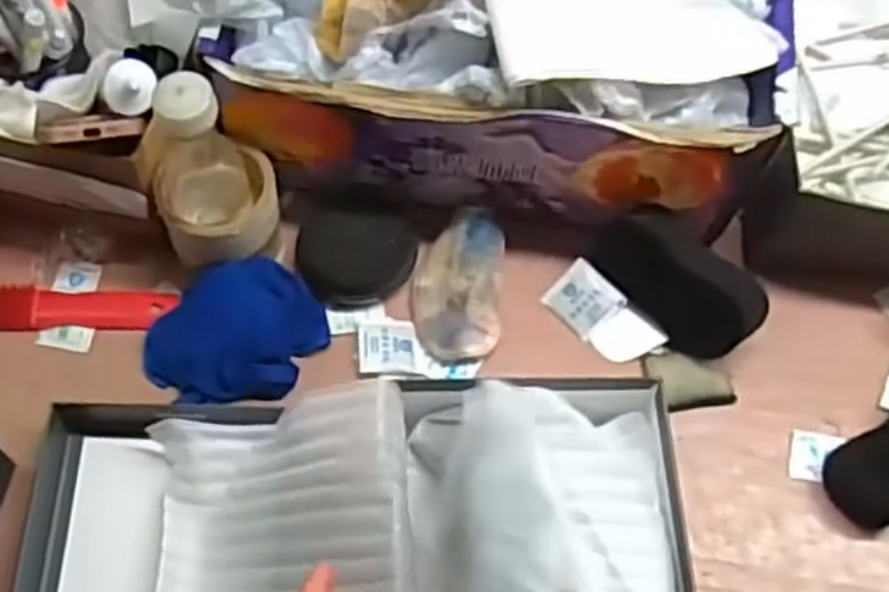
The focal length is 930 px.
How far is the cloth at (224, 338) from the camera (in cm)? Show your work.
Opposite edges: (145, 336), (330, 336)
Physical span: about 14.2 cm
Span in pixels = 330 - 145 = 185 px
Depth = focal length * physical span / span in pixels = 930 * 14.2 / 185 = 71.4 cm
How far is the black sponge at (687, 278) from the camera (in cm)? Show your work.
Opposite edges: (620, 217), (738, 345)
Physical span: about 13.0 cm
Span in pixels = sqrt((738 - 620)^2 + (345 - 217)^2) = 174 px
Depth = focal length * physical span / span in pixels = 930 * 13.0 / 174 = 69.5 cm
